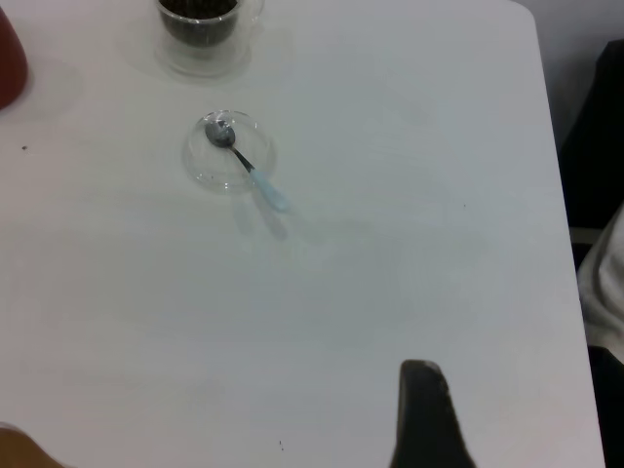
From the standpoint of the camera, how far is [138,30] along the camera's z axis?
628mm

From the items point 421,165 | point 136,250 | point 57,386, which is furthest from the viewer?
point 421,165

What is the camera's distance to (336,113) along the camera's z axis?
0.60m

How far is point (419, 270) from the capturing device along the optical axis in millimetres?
526

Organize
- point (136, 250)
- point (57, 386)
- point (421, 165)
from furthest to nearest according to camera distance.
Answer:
point (421, 165)
point (136, 250)
point (57, 386)

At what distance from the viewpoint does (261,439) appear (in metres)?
0.44

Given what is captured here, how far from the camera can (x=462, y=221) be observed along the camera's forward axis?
0.56m

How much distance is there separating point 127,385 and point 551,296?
364 mm

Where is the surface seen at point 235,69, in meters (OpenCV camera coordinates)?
(-0.075, -0.177, 0.619)

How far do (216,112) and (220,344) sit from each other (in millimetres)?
240

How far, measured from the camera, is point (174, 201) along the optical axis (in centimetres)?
53.1

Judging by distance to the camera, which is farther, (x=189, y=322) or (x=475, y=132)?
(x=475, y=132)

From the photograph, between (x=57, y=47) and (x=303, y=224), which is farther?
(x=57, y=47)

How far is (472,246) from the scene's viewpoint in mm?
545

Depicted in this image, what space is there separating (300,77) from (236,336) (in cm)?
29.4

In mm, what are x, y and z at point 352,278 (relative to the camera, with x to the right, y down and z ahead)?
(39, 34, 514)

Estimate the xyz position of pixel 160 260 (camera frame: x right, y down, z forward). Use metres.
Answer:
(-0.124, 0.018, 0.501)

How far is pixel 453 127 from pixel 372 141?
9.0cm

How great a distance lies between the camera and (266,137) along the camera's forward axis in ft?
1.90

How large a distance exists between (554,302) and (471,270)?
7.6 centimetres

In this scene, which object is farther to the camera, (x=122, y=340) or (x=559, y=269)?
(x=559, y=269)

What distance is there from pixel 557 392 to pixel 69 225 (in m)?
0.43

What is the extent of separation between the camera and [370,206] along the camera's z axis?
0.55 m
